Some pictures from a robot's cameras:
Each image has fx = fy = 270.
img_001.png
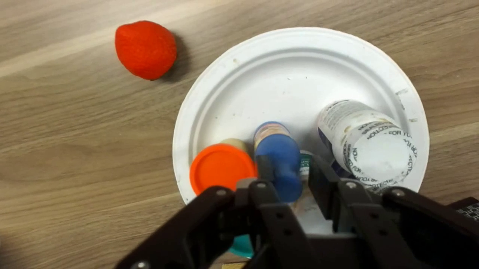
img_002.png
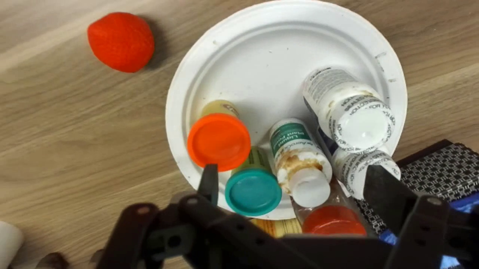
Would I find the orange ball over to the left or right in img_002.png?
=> Left
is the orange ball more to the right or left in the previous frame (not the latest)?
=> Left
